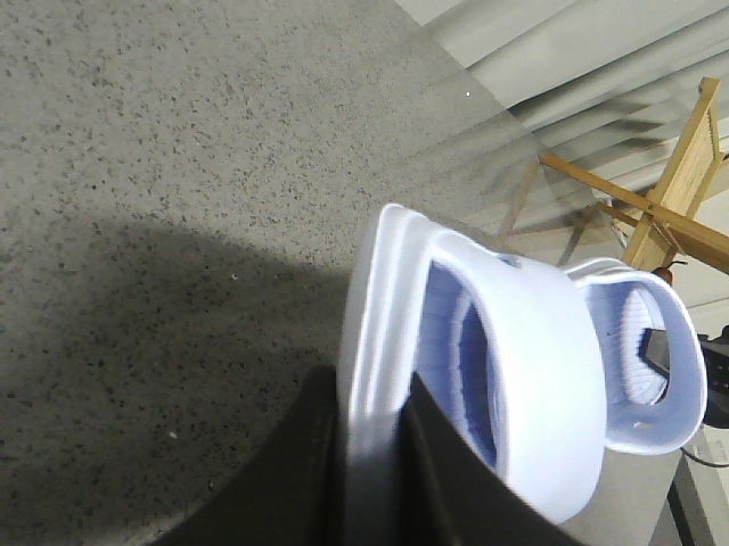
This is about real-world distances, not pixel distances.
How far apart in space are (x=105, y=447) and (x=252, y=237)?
0.398 feet

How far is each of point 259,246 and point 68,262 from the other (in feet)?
0.33

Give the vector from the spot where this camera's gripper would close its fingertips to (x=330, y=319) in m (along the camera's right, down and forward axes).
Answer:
(-0.019, 0.005, 0.198)

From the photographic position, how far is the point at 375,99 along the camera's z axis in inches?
18.21

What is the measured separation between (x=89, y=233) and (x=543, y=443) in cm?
16.7

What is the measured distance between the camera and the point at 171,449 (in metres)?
0.20

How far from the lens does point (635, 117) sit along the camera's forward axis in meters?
1.00

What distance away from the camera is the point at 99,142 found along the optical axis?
0.719ft

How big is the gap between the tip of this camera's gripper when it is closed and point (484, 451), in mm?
70

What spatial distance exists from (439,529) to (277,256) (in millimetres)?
234

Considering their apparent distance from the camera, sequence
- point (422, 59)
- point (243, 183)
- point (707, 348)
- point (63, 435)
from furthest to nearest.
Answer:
point (422, 59)
point (707, 348)
point (243, 183)
point (63, 435)

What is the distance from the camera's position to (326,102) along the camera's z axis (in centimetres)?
38.8

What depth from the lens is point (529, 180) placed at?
86.7cm

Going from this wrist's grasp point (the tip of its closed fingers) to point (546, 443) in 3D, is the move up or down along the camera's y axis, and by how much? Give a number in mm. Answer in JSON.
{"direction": "down", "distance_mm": 22}

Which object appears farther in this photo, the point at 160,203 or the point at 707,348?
the point at 707,348

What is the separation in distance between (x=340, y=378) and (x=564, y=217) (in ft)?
3.24

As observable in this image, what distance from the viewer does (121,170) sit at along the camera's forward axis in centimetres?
22.4

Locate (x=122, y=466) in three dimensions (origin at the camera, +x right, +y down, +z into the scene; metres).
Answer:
(-0.080, 0.071, 0.186)

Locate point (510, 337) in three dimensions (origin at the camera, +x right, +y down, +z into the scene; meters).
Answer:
(0.039, 0.023, 0.151)

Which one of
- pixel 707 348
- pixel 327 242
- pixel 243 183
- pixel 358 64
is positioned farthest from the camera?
pixel 358 64

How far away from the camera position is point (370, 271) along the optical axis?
109 millimetres

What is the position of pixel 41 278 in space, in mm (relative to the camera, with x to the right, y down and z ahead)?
(-105, 9, 183)

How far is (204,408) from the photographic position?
0.723 ft

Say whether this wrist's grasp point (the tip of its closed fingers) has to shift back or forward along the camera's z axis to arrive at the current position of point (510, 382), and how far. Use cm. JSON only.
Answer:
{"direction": "forward", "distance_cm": 3.1}

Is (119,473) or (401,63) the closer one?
(119,473)

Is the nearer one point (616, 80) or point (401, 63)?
point (401, 63)

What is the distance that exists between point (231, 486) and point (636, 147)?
1202 mm
